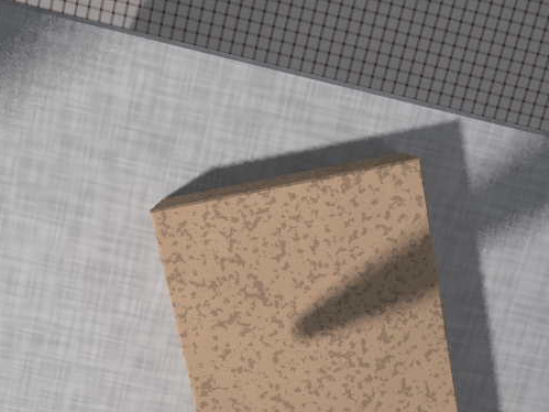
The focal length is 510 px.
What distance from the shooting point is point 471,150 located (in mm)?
196

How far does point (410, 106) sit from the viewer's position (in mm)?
193

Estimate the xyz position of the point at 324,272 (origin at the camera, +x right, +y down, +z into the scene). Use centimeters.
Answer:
(1.7, 2.3, 17.9)

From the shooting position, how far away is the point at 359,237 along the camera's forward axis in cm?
17.7

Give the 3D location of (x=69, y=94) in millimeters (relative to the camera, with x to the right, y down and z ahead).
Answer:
(-76, -42, 189)

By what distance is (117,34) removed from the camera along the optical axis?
18.5 centimetres

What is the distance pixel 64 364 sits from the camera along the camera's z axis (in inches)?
8.20

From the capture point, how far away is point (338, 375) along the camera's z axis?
186 mm

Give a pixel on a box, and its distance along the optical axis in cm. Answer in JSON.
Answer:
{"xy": [313, 310], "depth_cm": 18.1}

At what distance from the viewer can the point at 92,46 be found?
0.609 ft

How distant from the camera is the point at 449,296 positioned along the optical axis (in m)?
0.21

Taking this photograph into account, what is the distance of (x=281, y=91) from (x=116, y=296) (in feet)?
0.34
